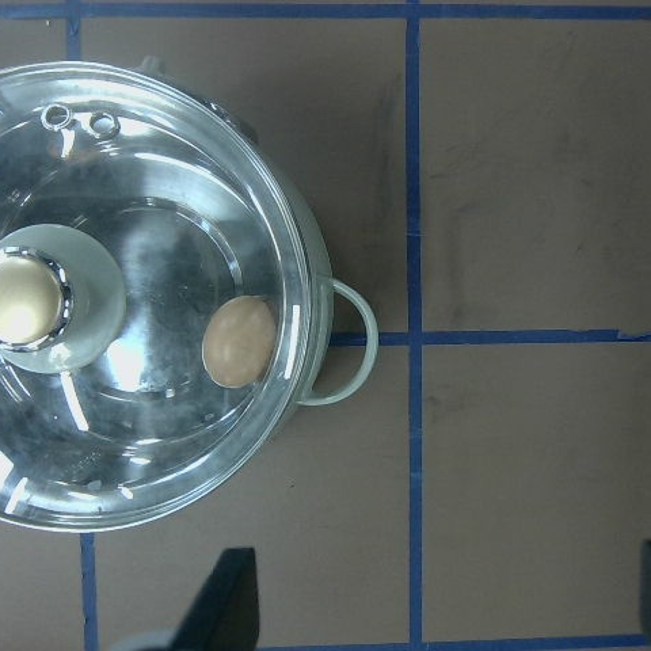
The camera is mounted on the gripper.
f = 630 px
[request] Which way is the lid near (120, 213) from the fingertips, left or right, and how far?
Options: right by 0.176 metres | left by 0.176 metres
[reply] left by 0.176 metres
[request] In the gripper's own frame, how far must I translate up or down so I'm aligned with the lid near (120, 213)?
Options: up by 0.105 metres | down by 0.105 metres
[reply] up by 0.105 metres
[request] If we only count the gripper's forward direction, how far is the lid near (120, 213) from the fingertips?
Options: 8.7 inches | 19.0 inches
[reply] 8.7 inches
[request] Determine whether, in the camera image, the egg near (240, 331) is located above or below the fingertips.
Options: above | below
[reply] above
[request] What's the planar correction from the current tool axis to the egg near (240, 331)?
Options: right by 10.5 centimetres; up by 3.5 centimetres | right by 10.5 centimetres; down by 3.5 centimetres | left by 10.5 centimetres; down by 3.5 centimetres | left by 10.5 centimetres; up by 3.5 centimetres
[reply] left by 10.5 centimetres; up by 3.5 centimetres
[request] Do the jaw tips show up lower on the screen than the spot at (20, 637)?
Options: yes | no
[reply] no
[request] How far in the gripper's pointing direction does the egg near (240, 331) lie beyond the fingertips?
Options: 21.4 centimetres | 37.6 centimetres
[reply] 21.4 centimetres
